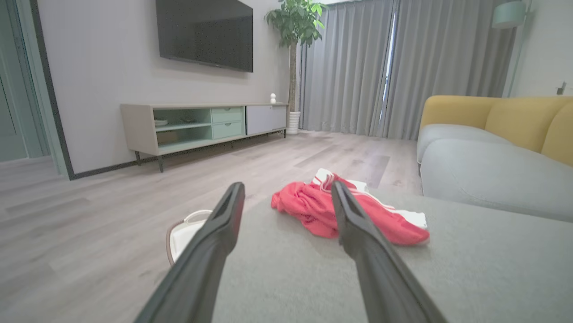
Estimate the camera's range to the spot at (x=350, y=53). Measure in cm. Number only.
346.9
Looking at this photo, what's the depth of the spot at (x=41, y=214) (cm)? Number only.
106.4
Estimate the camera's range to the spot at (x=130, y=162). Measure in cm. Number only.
179.2
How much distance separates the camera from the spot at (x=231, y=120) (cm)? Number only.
219.1
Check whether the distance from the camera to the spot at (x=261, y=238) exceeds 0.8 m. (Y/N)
N
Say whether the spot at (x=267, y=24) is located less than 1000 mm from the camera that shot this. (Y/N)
N
